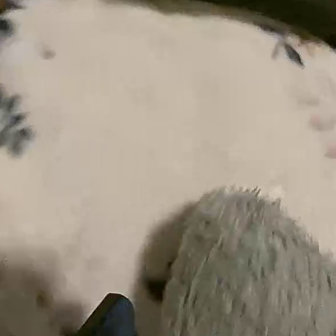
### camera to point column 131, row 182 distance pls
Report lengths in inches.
7.4 in.

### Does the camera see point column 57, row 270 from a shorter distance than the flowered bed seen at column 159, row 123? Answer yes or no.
Yes.

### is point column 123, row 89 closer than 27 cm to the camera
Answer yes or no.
Yes.

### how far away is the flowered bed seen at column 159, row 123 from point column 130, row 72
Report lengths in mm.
37 mm.

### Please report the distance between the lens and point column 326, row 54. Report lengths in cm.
22.8 cm.

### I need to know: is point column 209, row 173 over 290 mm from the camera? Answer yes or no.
No.

